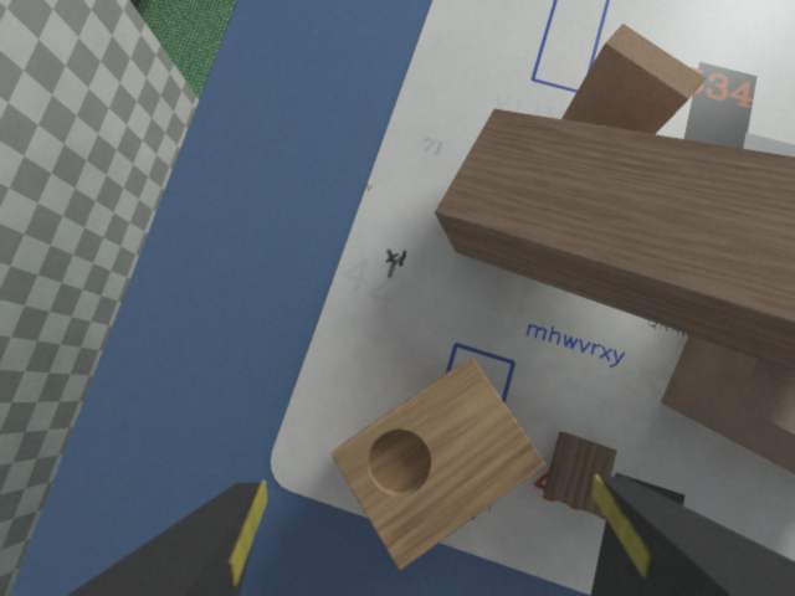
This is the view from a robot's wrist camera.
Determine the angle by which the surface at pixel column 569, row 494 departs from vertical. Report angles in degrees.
90
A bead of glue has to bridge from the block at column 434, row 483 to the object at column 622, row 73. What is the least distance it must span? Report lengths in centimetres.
15
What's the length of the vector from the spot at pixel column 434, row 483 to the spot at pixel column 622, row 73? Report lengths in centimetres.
21
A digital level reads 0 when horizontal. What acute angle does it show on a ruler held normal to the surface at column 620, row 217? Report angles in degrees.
67
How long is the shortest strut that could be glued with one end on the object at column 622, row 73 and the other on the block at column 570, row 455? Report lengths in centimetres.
16
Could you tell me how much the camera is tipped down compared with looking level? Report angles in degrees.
78
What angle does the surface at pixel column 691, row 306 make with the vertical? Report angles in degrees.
0
